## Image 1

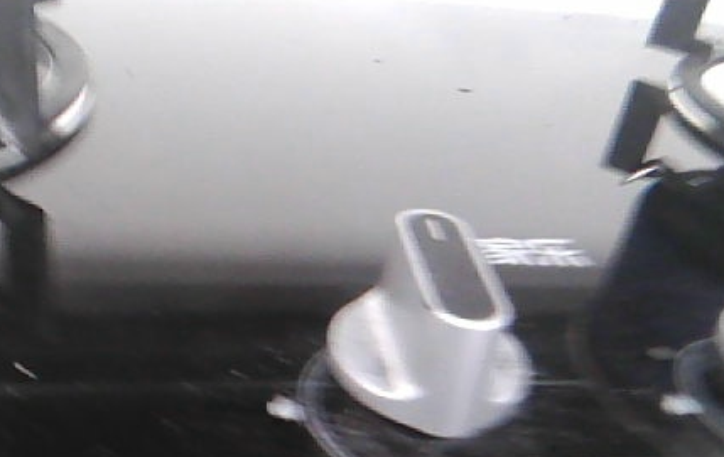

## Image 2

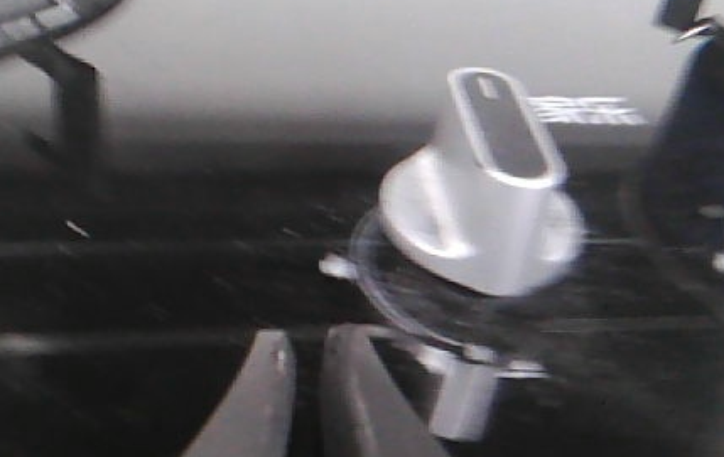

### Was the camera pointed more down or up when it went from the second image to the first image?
up

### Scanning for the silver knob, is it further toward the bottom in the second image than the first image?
no

